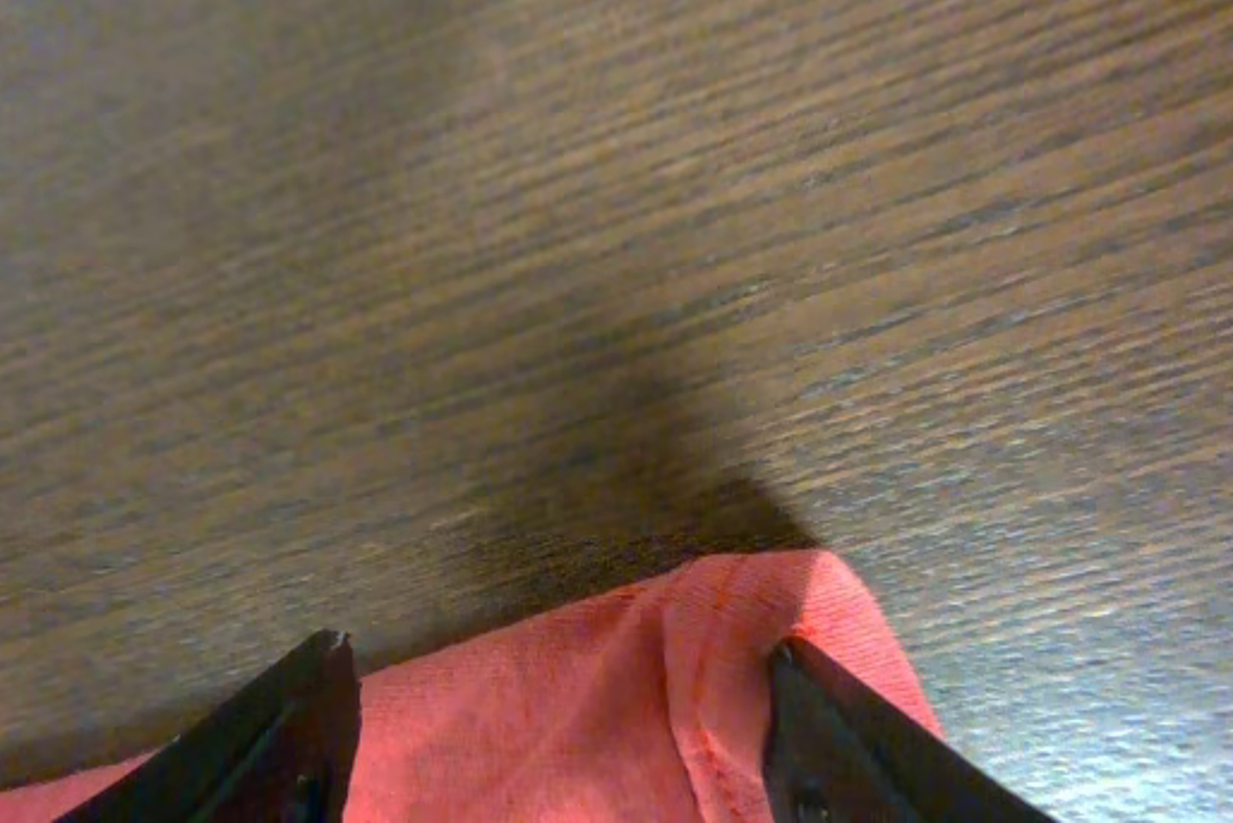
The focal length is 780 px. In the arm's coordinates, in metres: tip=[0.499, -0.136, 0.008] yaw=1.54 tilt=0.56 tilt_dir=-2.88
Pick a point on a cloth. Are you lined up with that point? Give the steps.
Cloth: at (588, 716)
Spot straight below the gripper: (572, 649)
Error right in the image ~ 0.003 m
Error up in the image ~ -0.008 m
Image right, in the arm's axes = (cos(yaw), sin(yaw)) = (cos(1.54), sin(1.54)) = (0.031, 1.000)
Image up, in the arm's axes = (-sin(yaw), cos(yaw)) = (-1.000, 0.031)
Move = error right * image right + error up * image up = 0.003 * (0.031, 1.000) + (-0.008) * (-1.000, 0.031) = (0.008, 0.003) m
New position = tip + move = (0.499, -0.136) + (0.008, 0.003) = (0.507, -0.133) m
Length of the move = sqrt(0.008**2 + 0.003**2) = 0.009 m
Lined up (within 0.02 m)? 0.009 < 0.02, so yes
